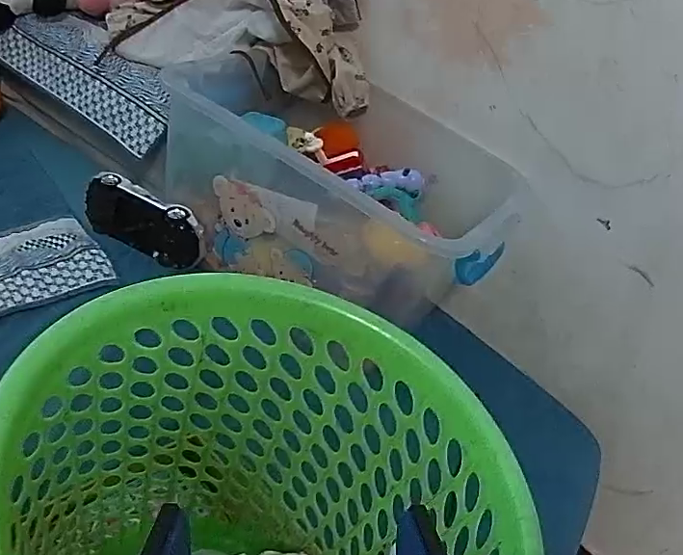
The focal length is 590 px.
(1) From where the camera is, is pixel (175,388) the more distant one compared to pixel (346,83)?
Solution: No
(2) Let me check the distance from pixel (346,83) to pixel (150,116). (Unit: centimetres) Roughly is fine. Write numbers in words.
Solution: Twenty-nine centimetres
(3) What's the depth of pixel (549,173) in this frame? (Unit: centimetres) Roughly is fine. Write numbers in words.
Solution: Seventy-nine centimetres
(4) Can you tell how far pixel (207,142) is from the camera? (Unit: centimetres) Roughly is fine. Write numbers in words.
Solution: Seventy centimetres
(5) What's the range from the camera to pixel (150,116)? (Unit: centimetres) Roughly is fine. Write numbers in words.
Solution: Eighty-two centimetres
(6) Depth reading at pixel (118,526)? (Unit: centimetres) Roughly is fine. Write numbers in words.
Solution: Thirty-nine centimetres
(7) What's the distance to pixel (653,490) from the camera position? (Unit: centimetres) Roughly is fine. Write numbers in words.
Solution: Eighty-four centimetres
